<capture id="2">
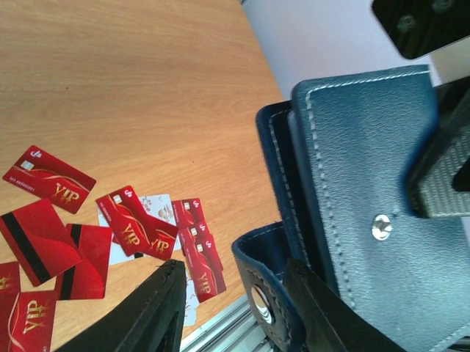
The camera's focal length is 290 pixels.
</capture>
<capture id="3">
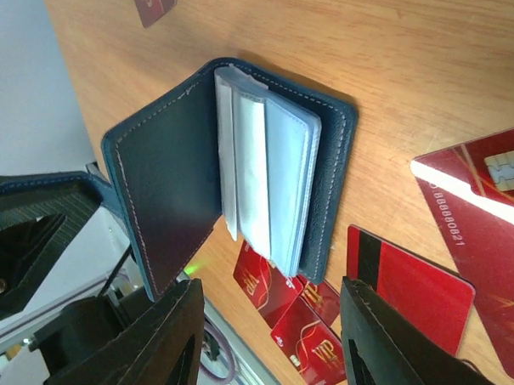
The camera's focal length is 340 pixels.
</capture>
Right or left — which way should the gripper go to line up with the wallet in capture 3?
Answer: left
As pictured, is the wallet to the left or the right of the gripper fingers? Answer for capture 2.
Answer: right
